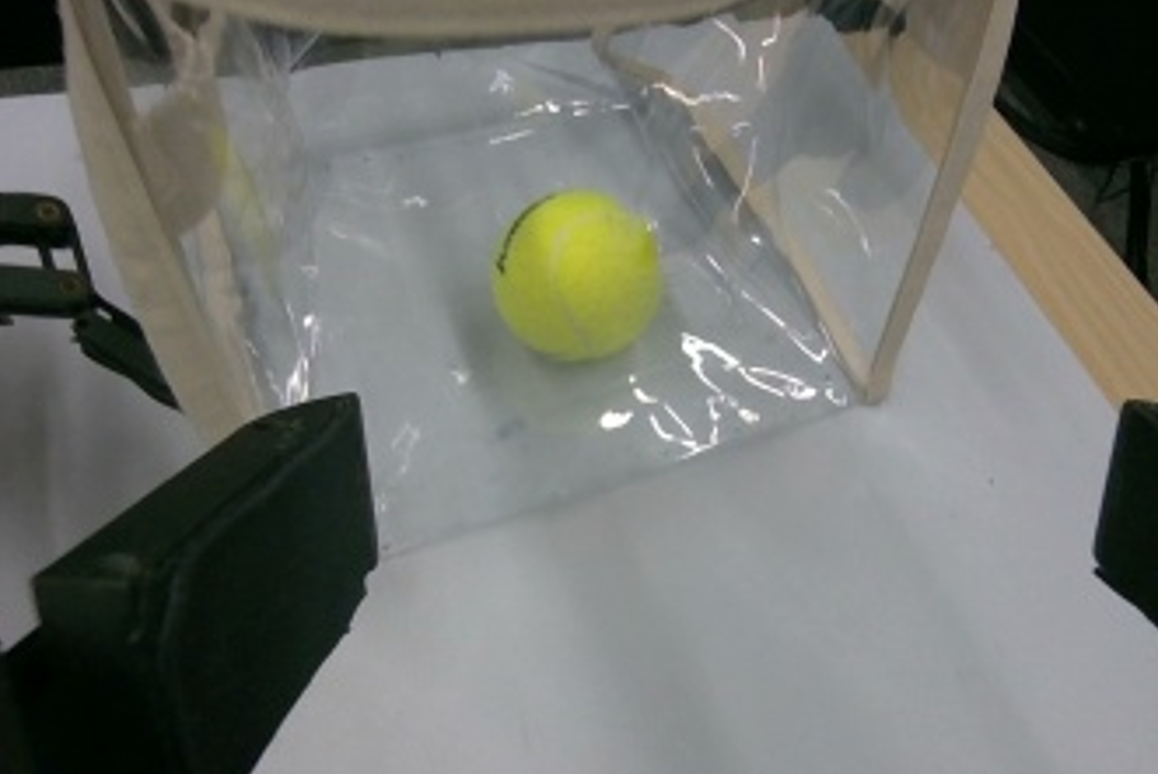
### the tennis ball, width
0.063 m.

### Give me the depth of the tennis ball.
0.278 m.

